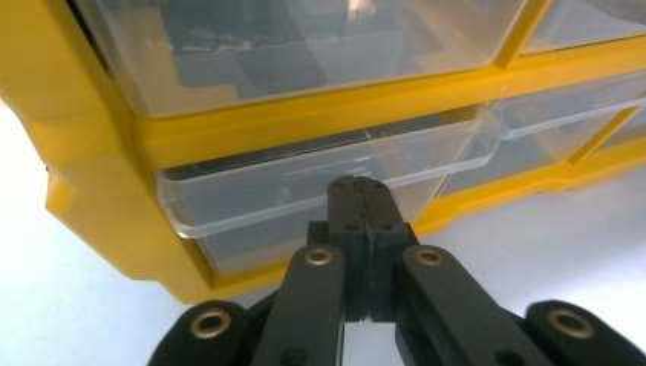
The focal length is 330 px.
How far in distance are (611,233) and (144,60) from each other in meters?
0.28

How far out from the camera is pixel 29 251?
7.20 inches

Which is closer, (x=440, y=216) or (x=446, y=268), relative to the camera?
(x=446, y=268)

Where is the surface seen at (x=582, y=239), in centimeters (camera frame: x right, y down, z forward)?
(16.9, 3.7, 21.5)

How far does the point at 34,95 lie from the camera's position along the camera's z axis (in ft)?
0.20

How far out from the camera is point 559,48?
12.1 centimetres

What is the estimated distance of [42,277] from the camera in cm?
17.5

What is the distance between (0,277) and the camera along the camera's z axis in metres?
0.17

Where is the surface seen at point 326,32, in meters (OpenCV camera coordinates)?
(0.001, -0.039, 0.085)

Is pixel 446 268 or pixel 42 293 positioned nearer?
pixel 446 268

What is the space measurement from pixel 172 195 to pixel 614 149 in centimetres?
28.5

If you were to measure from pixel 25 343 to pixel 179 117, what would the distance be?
15.6 centimetres

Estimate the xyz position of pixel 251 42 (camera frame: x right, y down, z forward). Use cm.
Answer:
(-1.7, -3.4, 8.1)

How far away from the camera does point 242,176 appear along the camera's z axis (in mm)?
92

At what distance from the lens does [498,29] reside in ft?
0.34

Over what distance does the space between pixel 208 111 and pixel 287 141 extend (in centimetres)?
2.4

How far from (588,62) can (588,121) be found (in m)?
0.07

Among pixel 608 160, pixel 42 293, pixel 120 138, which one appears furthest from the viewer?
pixel 608 160

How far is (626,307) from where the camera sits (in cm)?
19.2

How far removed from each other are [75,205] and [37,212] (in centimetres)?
15.8

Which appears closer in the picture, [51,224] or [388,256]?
[388,256]

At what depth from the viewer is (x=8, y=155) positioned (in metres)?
0.22

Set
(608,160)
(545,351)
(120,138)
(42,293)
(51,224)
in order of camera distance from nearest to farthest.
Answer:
(545,351)
(120,138)
(42,293)
(51,224)
(608,160)
